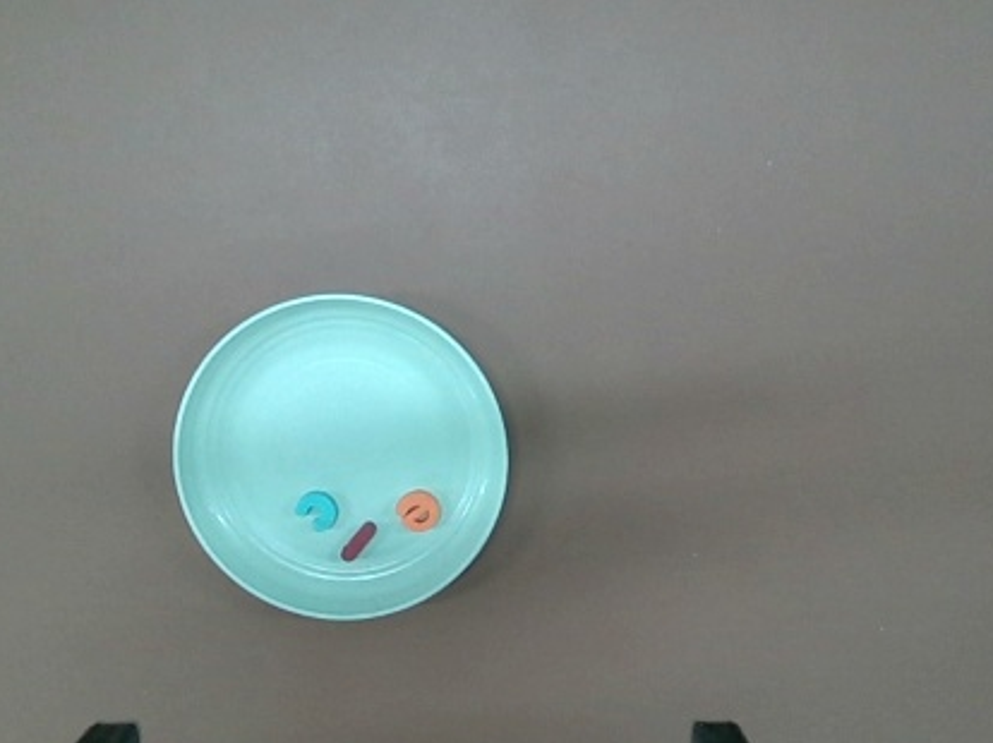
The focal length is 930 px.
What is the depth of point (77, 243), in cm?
55.3
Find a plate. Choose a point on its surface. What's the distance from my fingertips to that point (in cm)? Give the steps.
Where the fingertips would meet: pixel (419, 742), depth ≈ 16.4 cm
Plate: pixel (334, 411), depth ≈ 56.6 cm
Ahead = object depth - fingertip depth = 56.6 - 16.4 = 40.2 cm
Right of the fingertips ≈ -7.7 cm
Down from the fingertips ≈ -5.0 cm
Total distance = sqrt(ahead^2 + right^2 + down^2) = sqrt(40.2^2 + (-7.7)^2 + (-5.0)^2) = 41.2 cm
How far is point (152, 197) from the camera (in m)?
0.550
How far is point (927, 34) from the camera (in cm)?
54.2
